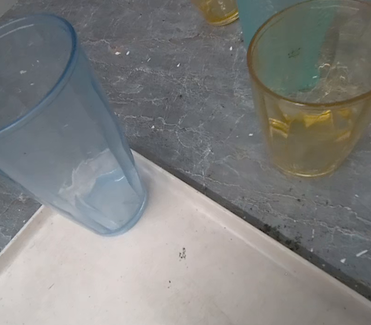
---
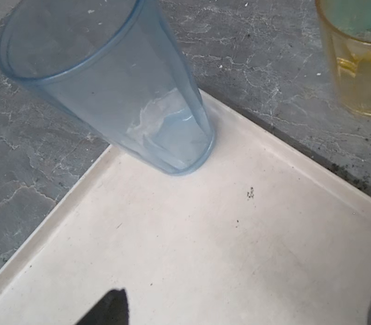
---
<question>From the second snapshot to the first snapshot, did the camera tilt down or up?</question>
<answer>up</answer>
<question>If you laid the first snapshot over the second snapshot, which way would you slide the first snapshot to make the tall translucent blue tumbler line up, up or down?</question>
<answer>up</answer>
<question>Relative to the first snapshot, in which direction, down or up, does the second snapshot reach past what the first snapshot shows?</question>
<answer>down</answer>
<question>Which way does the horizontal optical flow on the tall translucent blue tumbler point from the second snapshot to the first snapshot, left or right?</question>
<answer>left</answer>
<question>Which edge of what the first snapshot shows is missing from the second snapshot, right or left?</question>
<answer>right</answer>
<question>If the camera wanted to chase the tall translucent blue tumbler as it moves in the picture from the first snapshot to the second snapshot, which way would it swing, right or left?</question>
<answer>right</answer>
